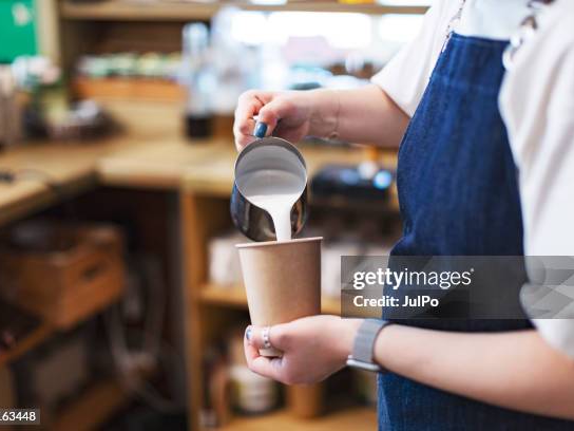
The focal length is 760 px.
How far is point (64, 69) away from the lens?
2400 millimetres

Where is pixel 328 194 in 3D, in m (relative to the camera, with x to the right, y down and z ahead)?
(0.10, -0.05, 1.76)

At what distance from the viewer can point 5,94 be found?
216 cm

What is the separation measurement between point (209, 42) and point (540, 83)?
5.64 feet

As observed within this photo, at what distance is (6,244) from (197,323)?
24.6 inches

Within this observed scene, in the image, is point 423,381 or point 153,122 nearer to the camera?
point 423,381

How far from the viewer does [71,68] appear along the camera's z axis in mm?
2430

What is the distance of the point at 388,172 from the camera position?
1.80 meters

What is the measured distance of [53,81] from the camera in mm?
2305

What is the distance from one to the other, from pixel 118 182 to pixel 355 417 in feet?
2.89

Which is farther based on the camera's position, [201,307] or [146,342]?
[146,342]

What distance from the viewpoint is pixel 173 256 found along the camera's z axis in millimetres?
2533

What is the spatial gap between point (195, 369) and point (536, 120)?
1.54 metres

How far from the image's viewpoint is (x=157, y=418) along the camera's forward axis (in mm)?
2332

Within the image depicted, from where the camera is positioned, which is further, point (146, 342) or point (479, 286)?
point (146, 342)

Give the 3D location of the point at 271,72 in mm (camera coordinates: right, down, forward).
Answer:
(-43, -403, 2131)

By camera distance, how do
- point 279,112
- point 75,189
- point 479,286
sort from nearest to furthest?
point 479,286 → point 279,112 → point 75,189

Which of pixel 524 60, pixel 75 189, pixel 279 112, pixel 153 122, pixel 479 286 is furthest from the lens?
pixel 153 122

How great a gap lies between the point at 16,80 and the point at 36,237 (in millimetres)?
497

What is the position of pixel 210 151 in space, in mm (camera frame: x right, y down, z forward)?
(-208, -174, 2057)

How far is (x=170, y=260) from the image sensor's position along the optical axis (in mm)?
2541

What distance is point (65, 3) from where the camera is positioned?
2322 mm

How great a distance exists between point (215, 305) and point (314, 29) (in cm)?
84
